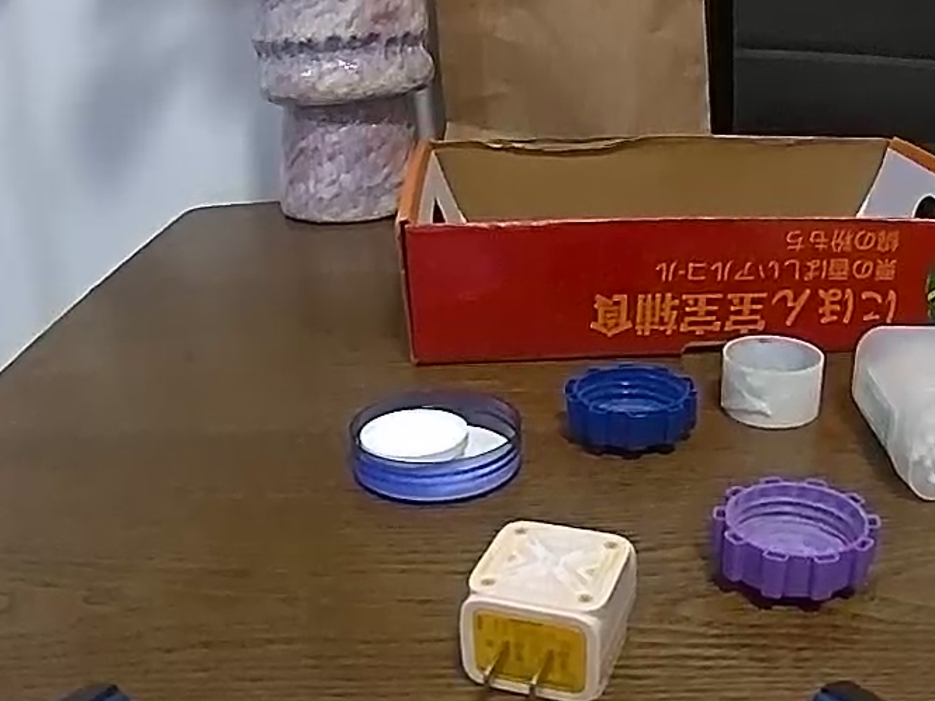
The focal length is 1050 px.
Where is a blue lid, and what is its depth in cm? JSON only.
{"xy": [615, 405], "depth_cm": 44.3}
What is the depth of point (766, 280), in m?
0.50
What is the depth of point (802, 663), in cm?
30.0
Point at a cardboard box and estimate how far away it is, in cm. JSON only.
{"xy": [646, 246], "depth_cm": 49.1}
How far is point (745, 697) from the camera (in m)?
0.29
